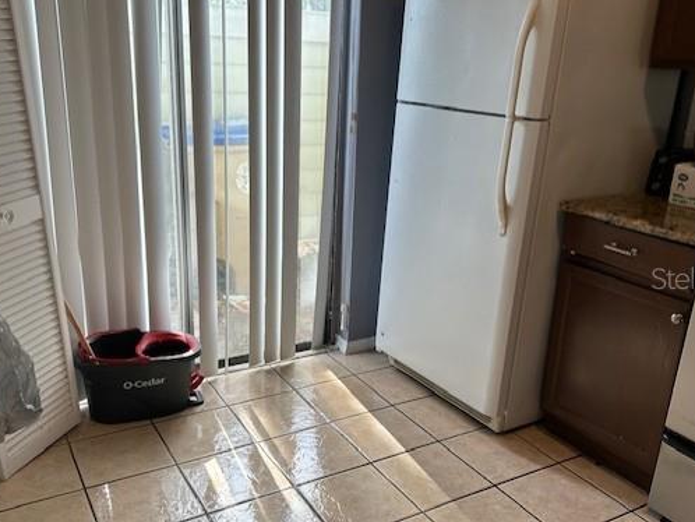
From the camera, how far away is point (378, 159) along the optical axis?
9.84ft

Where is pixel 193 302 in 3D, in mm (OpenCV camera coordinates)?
(-644, 172, 2779)

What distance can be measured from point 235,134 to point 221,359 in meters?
0.98

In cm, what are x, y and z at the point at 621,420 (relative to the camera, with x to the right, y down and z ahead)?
(92, 53, 224)

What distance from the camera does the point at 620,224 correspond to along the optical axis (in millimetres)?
2130

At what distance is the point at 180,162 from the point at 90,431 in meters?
1.06

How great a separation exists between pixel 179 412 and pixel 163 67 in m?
1.31

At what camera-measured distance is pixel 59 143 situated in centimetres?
230

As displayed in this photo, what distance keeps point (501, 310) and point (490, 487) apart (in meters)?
0.61

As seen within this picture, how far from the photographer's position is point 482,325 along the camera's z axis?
2472 millimetres

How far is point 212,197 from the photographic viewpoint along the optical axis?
2630 millimetres

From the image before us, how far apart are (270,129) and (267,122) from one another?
0.03 meters

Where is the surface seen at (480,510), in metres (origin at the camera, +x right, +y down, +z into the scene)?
(0.42, 0.79, 2.11)

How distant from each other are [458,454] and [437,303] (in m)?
0.59

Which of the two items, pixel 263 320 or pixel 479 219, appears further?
pixel 263 320

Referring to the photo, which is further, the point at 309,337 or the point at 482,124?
the point at 309,337

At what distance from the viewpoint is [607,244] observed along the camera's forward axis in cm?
220

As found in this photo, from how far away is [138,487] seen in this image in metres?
2.12

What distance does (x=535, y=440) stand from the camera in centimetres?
254

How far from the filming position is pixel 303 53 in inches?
108

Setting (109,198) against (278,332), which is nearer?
(109,198)
